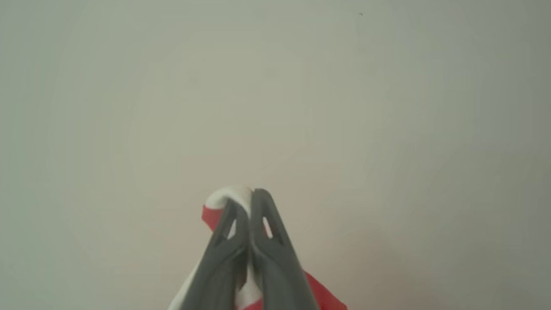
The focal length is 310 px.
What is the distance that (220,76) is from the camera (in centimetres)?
30.3

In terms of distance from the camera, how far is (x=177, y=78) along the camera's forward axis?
0.997ft

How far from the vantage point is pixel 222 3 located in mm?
290

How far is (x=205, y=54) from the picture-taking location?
29.9 centimetres

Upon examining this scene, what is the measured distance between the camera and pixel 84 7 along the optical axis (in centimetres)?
29.4
